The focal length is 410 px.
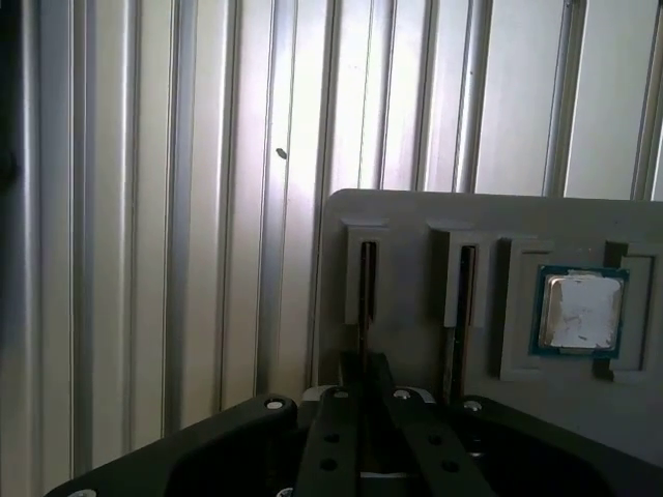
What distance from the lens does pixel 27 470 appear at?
17.9 cm

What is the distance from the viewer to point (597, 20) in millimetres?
166

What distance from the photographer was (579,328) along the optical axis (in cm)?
16.0

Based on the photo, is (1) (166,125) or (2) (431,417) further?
(1) (166,125)

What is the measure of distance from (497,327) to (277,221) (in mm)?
101

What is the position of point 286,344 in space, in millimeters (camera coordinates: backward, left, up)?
(-176, 20, -39)

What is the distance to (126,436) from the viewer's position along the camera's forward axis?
0.18m

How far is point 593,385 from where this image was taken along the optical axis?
173 millimetres

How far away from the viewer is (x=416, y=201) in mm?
163

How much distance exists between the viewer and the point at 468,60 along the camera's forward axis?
0.17m

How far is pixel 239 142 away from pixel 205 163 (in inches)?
0.65

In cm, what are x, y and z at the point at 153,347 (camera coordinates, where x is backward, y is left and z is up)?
(-17.5, 7.7, -4.0)

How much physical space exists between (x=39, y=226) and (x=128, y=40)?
8.4 cm

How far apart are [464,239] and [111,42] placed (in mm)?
157

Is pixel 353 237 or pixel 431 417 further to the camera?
pixel 353 237

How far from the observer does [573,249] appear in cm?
16.4

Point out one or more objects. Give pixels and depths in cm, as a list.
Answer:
- grey holder [413, 224]: 16.4 cm
- ram [366, 296]: 15.9 cm
- square silver processor chip [581, 310]: 15.9 cm

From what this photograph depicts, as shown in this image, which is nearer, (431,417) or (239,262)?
(431,417)
